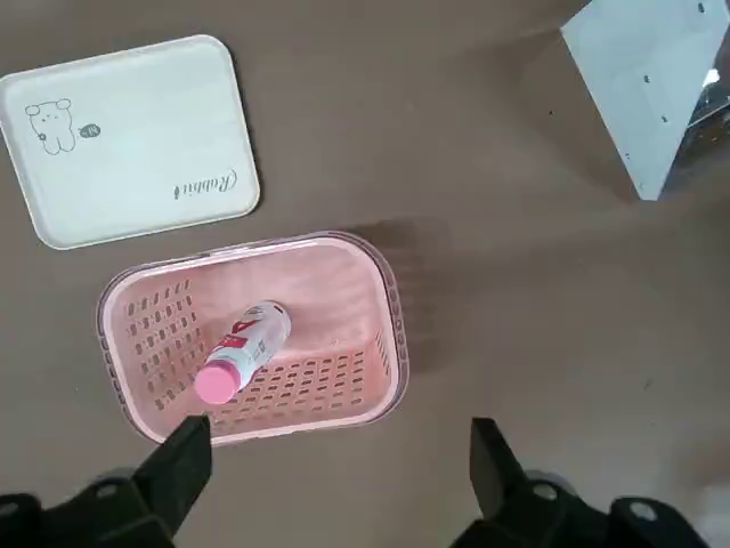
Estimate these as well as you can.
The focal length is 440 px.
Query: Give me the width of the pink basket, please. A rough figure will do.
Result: Around 198 millimeters.
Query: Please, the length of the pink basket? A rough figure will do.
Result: Around 297 millimeters.
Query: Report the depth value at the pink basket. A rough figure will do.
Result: Around 599 millimeters.
